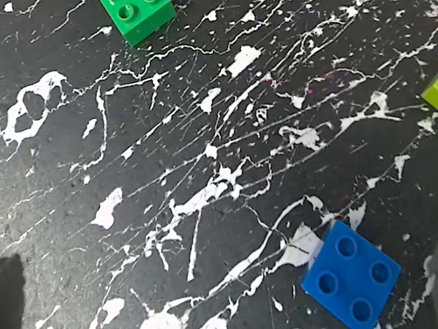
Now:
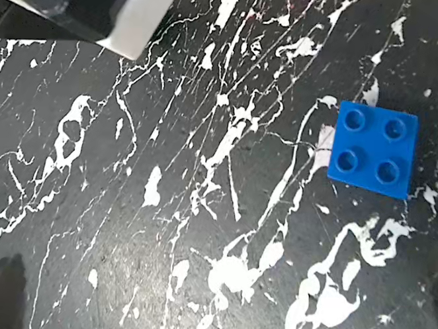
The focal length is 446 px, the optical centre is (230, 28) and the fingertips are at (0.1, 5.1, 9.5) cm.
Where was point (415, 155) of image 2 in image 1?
[386, 301]
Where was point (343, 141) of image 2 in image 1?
[329, 262]
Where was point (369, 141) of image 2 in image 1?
[353, 273]
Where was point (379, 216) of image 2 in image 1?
out of view
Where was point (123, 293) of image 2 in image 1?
[41, 306]
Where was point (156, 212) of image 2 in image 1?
[104, 236]
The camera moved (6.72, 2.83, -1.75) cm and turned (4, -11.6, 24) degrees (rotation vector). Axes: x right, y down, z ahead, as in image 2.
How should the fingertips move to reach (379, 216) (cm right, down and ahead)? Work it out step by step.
In image 1: out of view, so can't triangulate
Depth ≈ 19.1 cm
Right of the camera ≈ 6.4 cm
Down from the camera ≈ 7.5 cm
Offset = (right, down, depth) - fingertips = (6.4, 7.5, 19.1) - (0.1, 5.1, 9.5) = (6.3, 2.4, 9.6) cm
Between the fingers? no
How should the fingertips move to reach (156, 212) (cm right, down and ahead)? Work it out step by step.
In image 1: (104, 236)
Lens distortion: small
Corrected for the turn = (104, 236) rotated by (-4, 11.6, -24) degrees = (295, 287)
Shift in x = 295 - 156 = 139 px
Pixels from centre = 295 - 230 = 65 px
Depth = (focal length × move right - pixels from centre × move ahead) / shift = (446 × 6.72 - 65 × (-1.75)) / 139 = (2997.12 - (-113.75)) / 139 = 3110.87 / 139 = 22.4 cm
Right of the camera ≈ -3.7 cm
Down from the camera ≈ 8.6 cm
Offset = (right, down, depth) - fingertips = (-3.7, 8.6, 22.4) - (0.1, 5.1, 9.5) = (-3.8, 3.5, 12.9) cm
Between the fingers? no
